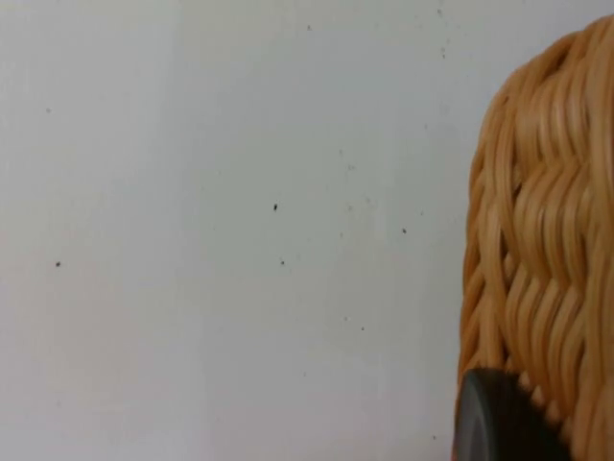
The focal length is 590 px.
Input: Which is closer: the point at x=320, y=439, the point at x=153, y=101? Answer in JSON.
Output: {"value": "point at x=153, y=101"}
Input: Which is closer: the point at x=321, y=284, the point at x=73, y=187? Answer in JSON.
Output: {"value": "point at x=73, y=187"}
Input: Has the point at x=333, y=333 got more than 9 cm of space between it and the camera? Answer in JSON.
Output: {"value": true}
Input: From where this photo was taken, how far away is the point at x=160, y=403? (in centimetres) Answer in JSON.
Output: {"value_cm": 14.3}
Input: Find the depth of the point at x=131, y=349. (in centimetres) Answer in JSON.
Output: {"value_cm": 13.9}
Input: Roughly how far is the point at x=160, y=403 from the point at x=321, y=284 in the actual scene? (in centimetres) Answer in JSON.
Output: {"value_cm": 4.9}
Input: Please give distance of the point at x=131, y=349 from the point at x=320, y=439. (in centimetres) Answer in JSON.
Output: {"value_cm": 5.5}
